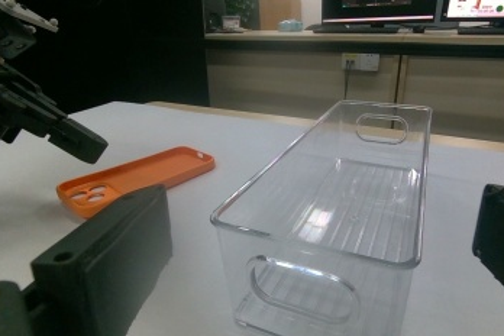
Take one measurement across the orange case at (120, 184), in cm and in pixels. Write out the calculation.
Physical size ~ 15.7 cm
Edge pixels: (64, 204), (209, 155)
Size in pixels = sqrt((209 - 64)**2 + (204 - 155)**2) = 153 px
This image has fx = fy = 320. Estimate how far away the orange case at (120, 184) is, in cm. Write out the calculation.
Depth = focal length * physical size / size in pixels = 320 * 15.7 / 153 = 32.8 cm
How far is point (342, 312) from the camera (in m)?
0.156
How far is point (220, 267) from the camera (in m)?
0.230
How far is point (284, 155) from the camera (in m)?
0.228
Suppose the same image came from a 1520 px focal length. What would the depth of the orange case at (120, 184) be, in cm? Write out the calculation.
Depth = focal length * physical size / size in pixels = 1520 * 15.7 / 153 = 156.0 cm
